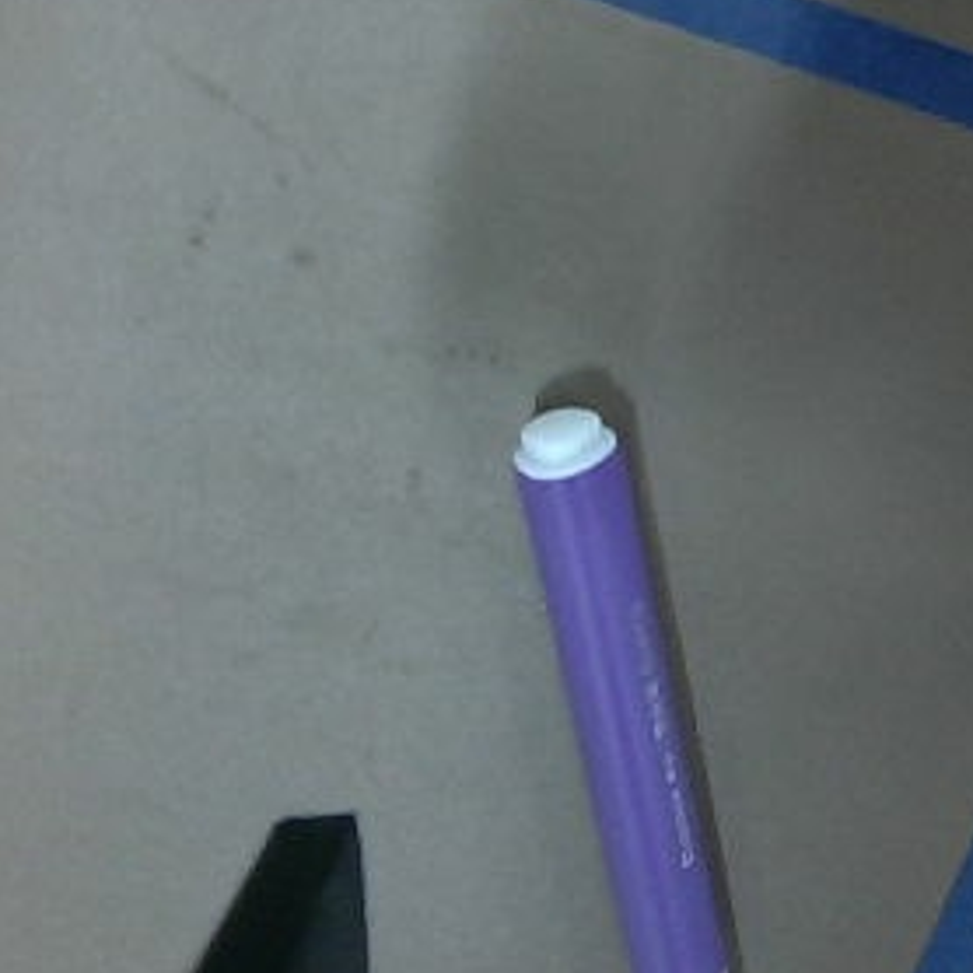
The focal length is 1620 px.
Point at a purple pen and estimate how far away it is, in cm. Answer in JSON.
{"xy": [568, 463], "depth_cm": 23.1}
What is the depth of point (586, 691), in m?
0.243
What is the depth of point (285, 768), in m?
0.256
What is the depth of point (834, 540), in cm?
24.7
